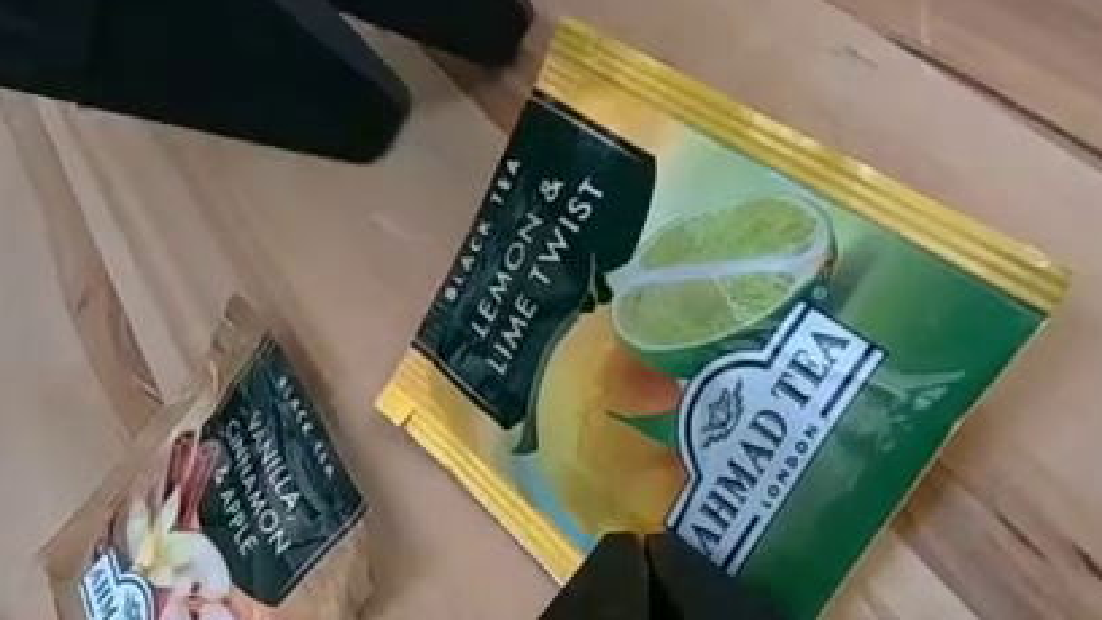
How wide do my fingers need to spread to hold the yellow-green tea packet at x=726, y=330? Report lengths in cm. 4.5 centimetres
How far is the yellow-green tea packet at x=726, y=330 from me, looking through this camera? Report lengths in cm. 9.2 centimetres
